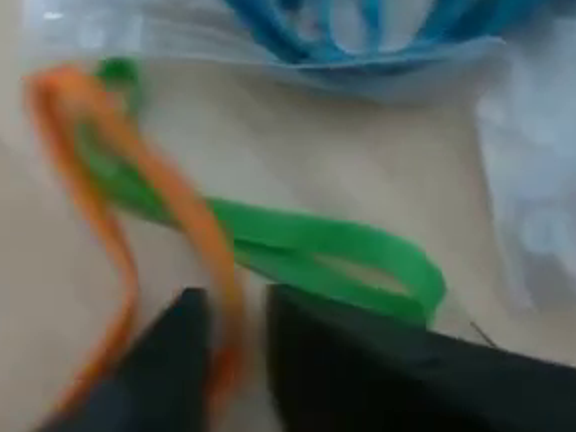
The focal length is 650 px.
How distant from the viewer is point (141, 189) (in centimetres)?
10.6

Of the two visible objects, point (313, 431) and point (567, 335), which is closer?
point (313, 431)

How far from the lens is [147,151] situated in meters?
0.108

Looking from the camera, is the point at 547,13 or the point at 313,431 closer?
the point at 313,431

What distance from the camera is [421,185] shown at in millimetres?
114

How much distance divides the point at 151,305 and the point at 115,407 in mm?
41

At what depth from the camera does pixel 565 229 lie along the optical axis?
11.3 centimetres

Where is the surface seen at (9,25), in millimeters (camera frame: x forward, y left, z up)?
(112, 51, 35)

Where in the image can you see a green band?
(311, 243)

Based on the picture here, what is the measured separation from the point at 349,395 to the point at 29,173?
66 mm

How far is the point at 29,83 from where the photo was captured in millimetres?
109

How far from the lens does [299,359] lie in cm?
8.8

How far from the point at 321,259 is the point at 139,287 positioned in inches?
1.19

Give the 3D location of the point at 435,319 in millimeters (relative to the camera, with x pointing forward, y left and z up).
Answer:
(109, -23, -16)

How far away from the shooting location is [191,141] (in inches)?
4.33

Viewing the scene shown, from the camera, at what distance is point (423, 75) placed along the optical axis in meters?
0.112

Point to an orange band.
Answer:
[167, 183]

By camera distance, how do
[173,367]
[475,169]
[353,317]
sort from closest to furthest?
[173,367] → [353,317] → [475,169]

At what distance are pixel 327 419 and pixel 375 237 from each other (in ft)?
0.125
